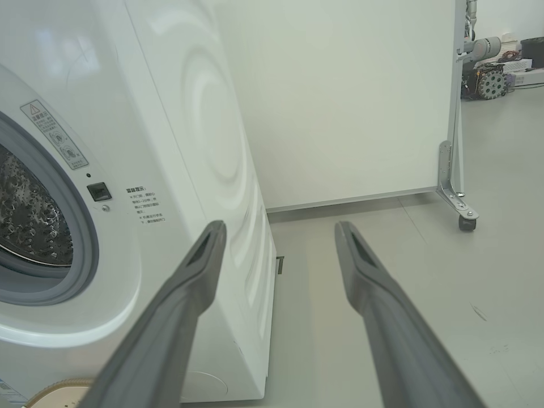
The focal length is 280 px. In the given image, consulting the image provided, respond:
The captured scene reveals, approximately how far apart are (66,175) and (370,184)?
2.820 ft

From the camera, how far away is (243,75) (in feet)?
2.738

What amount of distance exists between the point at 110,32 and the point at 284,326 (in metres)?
0.635

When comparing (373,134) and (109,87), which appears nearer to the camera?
(109,87)

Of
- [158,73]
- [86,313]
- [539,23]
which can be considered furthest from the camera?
[539,23]

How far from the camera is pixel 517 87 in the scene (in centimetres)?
228.7

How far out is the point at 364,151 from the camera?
35.86 inches

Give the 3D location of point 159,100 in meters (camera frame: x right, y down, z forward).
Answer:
(-0.124, -0.113, 0.308)

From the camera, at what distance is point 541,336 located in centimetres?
50.4

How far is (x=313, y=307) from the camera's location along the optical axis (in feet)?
2.275

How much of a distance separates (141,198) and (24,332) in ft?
1.317

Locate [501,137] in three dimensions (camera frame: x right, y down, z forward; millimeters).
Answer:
(1171, -342, 1432)

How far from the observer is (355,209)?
108.7 centimetres

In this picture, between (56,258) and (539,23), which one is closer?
(56,258)

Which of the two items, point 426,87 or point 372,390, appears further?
point 426,87

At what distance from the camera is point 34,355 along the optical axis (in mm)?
452

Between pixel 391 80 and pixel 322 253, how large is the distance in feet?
1.796

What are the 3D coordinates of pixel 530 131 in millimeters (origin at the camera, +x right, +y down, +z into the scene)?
(1319, -371, 1416)

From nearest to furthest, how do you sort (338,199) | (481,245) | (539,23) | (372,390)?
(372,390), (481,245), (338,199), (539,23)

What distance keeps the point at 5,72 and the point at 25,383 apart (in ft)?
1.954

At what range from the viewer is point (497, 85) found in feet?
7.044

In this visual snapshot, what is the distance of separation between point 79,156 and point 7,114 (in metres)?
0.084

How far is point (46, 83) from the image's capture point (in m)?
0.258
